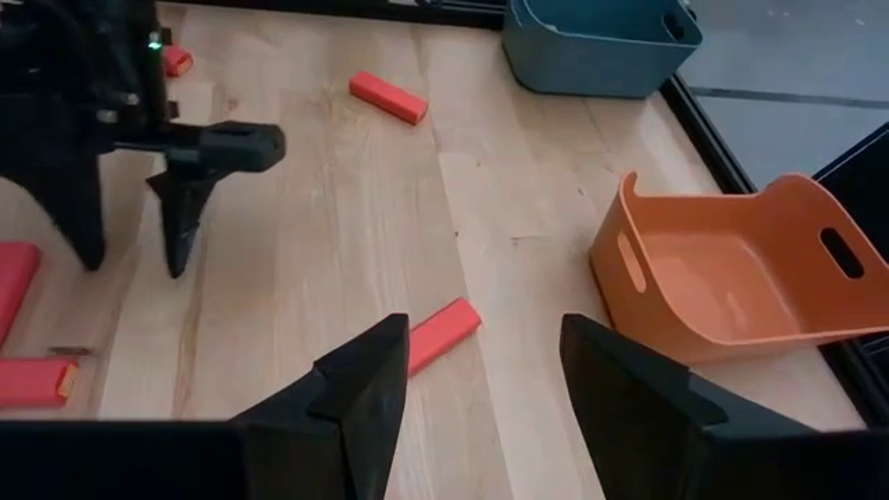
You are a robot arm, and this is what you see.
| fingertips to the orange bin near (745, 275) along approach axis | 27.7cm. |
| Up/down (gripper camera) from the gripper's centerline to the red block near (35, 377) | Down. |
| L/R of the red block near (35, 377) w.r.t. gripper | Left. |
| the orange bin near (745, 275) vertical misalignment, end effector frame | Down 10.7cm. |
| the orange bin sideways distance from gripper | Right 26.0cm. |
